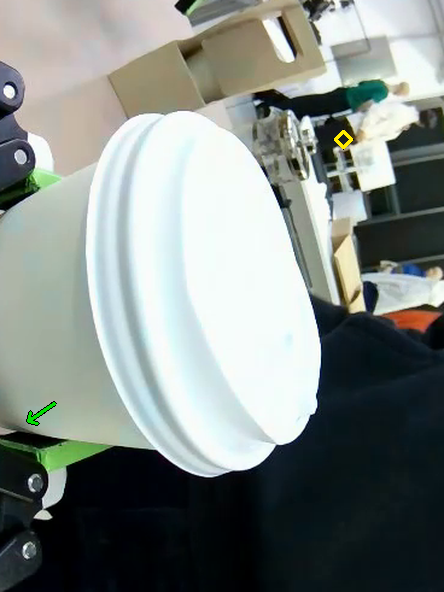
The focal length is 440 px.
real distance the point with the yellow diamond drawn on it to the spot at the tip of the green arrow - 4.4 m
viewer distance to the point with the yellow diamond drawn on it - 4.0 m
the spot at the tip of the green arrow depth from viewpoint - 0.1 m
